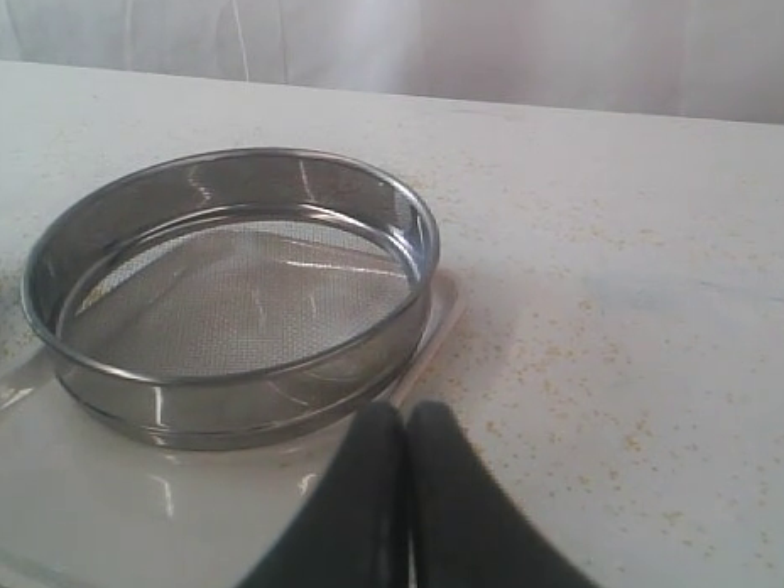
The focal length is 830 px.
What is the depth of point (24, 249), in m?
0.537
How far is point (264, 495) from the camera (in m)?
0.350
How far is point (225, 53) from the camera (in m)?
0.869
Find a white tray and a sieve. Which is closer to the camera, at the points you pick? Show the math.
White tray: at (125, 534), depth ≈ 33.4 cm
Sieve: at (227, 298), depth ≈ 47.8 cm
Comparison: 33.4 < 47.8
Answer: white tray
